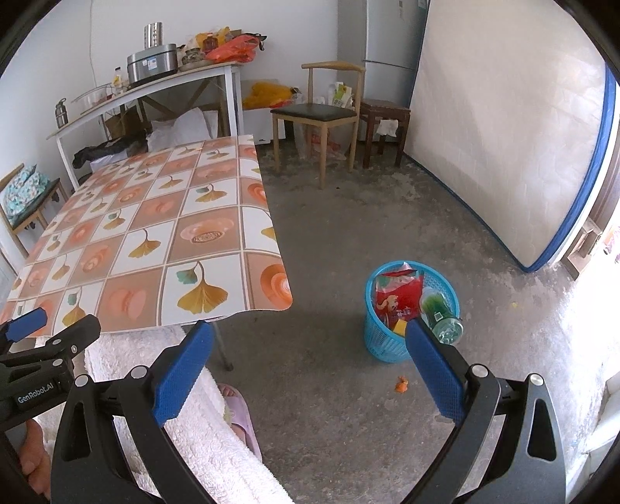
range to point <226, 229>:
29.6 centimeters
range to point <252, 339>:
69.3 centimeters
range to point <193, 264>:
25.1 centimeters
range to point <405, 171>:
153.3 centimeters
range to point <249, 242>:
28.3 centimeters
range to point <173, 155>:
54.2 centimeters
